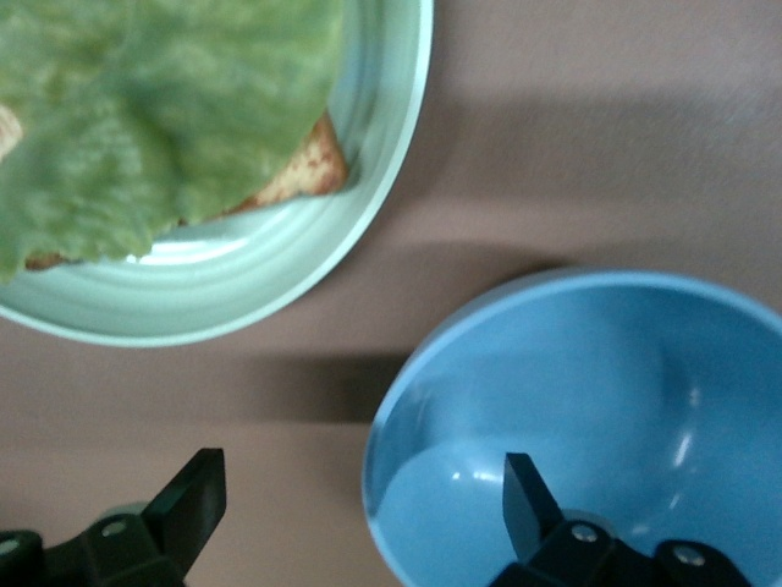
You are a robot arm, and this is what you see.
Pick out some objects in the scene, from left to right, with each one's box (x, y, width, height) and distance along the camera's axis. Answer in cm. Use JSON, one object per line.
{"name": "light green plate", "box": [0, 0, 434, 347], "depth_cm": 17.1}
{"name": "bread slice", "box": [0, 105, 348, 165], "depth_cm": 13.9}
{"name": "green lettuce leaf", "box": [0, 0, 342, 281], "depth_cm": 12.3}
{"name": "blue bowl", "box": [363, 271, 419, 316], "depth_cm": 17.7}

